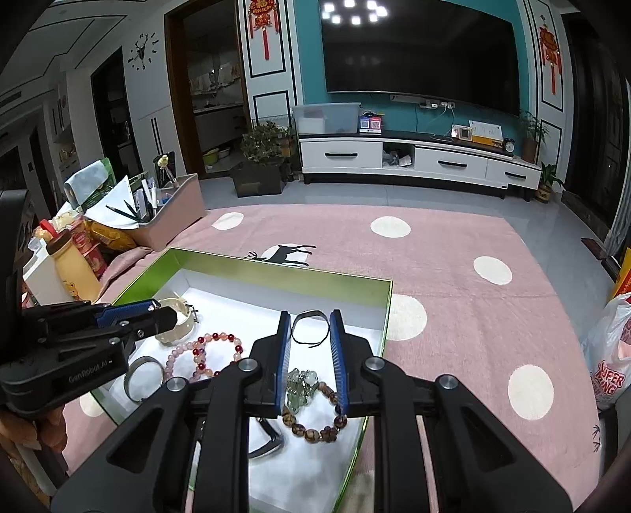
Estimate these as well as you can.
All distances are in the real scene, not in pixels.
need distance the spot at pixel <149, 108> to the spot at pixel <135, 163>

Approximately 133 centimeters.

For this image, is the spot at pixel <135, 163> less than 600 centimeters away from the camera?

yep

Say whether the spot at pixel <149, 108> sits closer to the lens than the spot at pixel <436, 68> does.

nope

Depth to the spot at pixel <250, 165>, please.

Depth: 172 centimeters.

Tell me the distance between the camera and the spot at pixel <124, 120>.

Its depth is about 255 centimeters.

